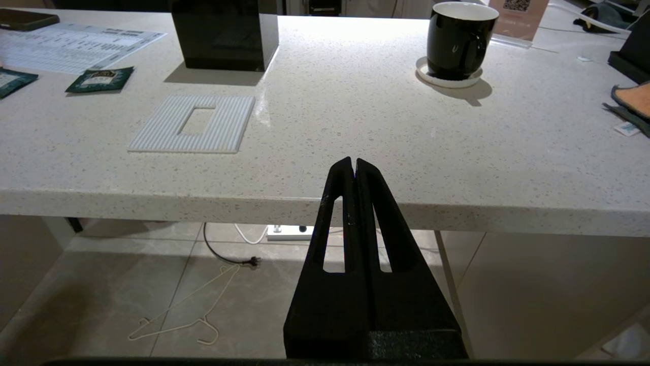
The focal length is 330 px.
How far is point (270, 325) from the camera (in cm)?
110.8
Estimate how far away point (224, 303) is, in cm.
116.2
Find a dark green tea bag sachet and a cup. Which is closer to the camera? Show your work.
Dark green tea bag sachet: pixel (98, 80), depth ≈ 49.3 cm
Cup: pixel (463, 21), depth ≈ 44.7 cm
Comparison: 44.7 < 49.3
Answer: cup
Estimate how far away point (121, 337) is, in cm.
107.8
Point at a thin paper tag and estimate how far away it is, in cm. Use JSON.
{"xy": [626, 127], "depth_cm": 43.5}
